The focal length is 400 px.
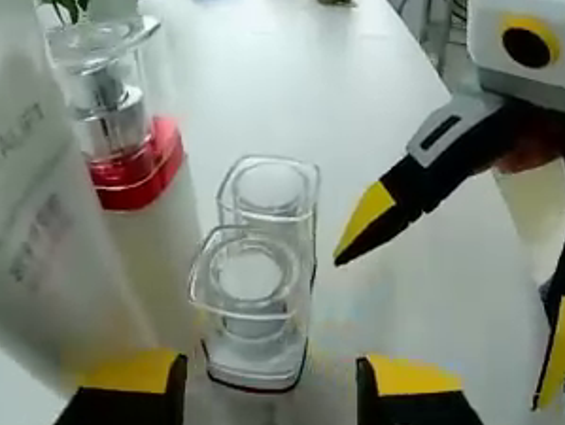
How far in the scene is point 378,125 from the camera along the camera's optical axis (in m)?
0.38

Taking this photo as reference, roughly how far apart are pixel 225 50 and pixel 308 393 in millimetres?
507

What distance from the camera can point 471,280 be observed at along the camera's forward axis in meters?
0.24

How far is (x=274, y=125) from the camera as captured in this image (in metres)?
0.38

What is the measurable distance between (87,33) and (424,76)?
1.543 ft

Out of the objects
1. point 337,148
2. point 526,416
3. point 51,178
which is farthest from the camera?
point 337,148

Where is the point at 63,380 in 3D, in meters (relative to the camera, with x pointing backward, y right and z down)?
(-0.082, -0.053, 0.043)

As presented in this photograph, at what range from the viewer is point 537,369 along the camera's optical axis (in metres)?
0.19

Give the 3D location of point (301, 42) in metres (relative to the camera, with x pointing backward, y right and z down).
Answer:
(-0.582, 0.033, -0.263)

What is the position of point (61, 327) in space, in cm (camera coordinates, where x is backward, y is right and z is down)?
(-7.6, -4.8, 2.6)

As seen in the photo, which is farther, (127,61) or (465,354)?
(465,354)

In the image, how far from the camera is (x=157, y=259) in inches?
4.97

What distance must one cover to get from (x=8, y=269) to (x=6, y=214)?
1.0cm

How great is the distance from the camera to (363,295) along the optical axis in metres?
0.23

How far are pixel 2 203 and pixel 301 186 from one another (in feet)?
0.27

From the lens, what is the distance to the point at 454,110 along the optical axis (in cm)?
19.6

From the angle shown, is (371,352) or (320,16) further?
(320,16)

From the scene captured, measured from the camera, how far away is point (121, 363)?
0.10m

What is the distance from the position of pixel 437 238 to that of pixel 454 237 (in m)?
0.01

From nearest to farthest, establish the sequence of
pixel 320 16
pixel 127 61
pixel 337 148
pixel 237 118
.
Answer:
pixel 127 61
pixel 337 148
pixel 237 118
pixel 320 16

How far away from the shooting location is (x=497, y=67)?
0.16 m

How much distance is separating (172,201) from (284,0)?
83.9cm

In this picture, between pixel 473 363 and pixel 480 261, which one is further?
pixel 480 261
